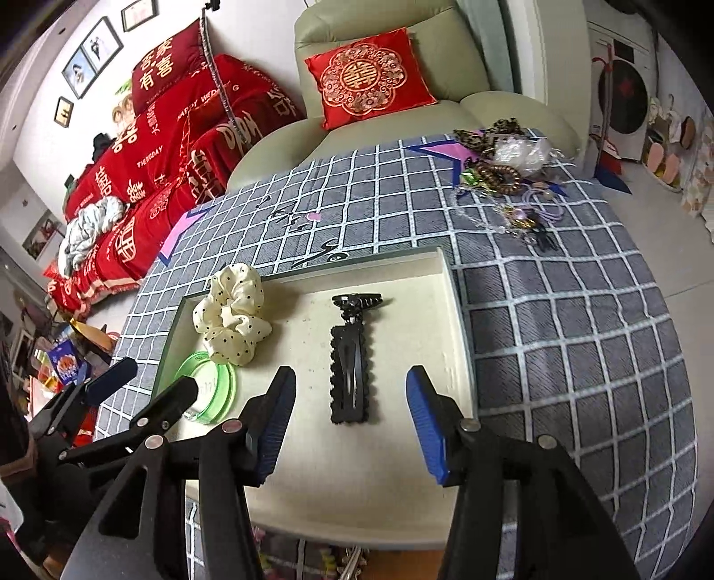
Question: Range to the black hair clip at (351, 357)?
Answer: 20.5 cm, roughly.

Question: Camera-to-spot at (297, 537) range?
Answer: 12.2 cm or so.

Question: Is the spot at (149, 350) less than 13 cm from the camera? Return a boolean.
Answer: False

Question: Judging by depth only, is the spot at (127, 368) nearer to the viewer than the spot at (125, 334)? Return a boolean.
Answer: True

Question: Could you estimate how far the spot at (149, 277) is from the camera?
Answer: It's roughly 42.0 cm from the lens.

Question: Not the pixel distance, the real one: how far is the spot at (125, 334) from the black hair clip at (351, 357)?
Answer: That's roughly 41.8 cm.

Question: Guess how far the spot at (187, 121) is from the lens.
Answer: The depth is 71.9 cm.

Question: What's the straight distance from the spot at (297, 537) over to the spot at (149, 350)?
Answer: The distance is about 32.4 cm.

